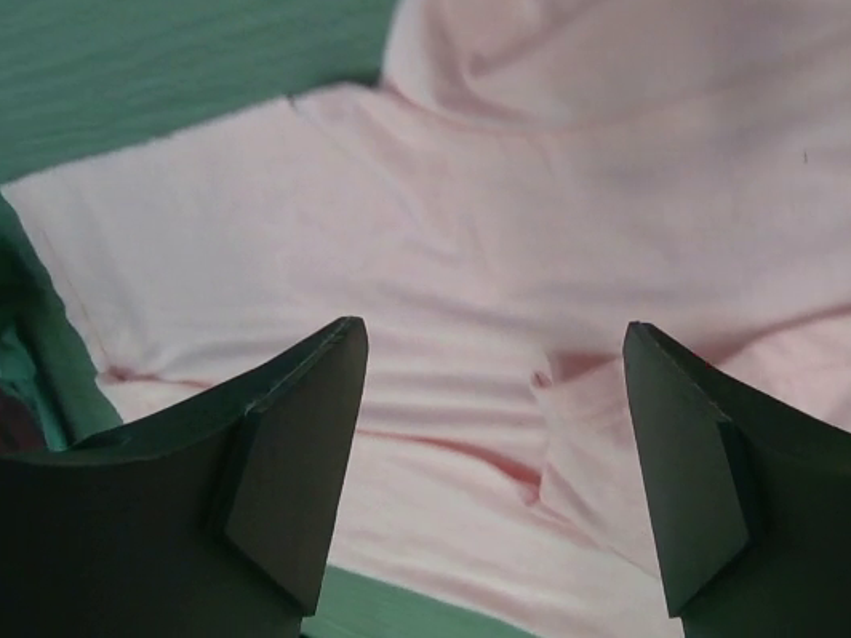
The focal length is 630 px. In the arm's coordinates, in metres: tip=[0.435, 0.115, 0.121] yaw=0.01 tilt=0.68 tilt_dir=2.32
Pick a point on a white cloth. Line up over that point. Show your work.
White cloth: pixel (695, 103)
Going straight down, the gripper lands at: (631, 210)
Offset right in the picture ~ 0.019 m
Offset up in the picture ~ 0.041 m
Picture right, in the arm's axes = (cos(yaw), sin(yaw)) = (cos(0.01), sin(0.01)) = (1.000, 0.010)
Picture up, in the arm's axes = (-sin(yaw), cos(yaw)) = (-0.010, 1.000)
Move = offset right * picture right + offset up * picture up = 0.019 * (1.000, 0.010) + 0.041 * (-0.010, 1.000) = (0.019, 0.041) m
Goal = tip + move = (0.435, 0.115) + (0.019, 0.041) = (0.454, 0.156) m
Distance to move = sqrt(0.019**2 + 0.041**2) = 0.045 m
Lined up before moving (within 0.02 m)? 0.045 >= 0.02, so no
